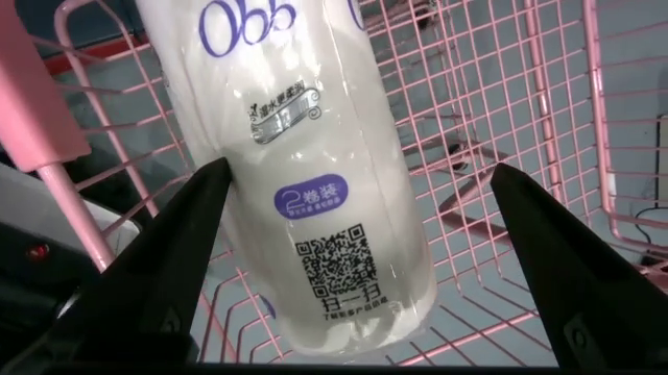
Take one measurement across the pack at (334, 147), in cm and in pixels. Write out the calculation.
Physical span ≈ 6.2 cm
Opposite edges: (233, 183), (394, 127)
Apparent span = √((394 − 233)² + (183 − 127)²) = 170 px
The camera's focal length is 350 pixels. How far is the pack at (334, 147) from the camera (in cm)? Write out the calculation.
Distance = focal length × physical span ÷ apparent span = 350 × 6.2 ÷ 170 = 12.8 cm
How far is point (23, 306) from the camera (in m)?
0.630
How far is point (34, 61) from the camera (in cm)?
13.1
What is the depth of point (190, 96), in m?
0.124
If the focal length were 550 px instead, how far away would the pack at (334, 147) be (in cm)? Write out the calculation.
Distance = focal length × physical span ÷ apparent span = 550 × 6.2 ÷ 170 = 20.1 cm
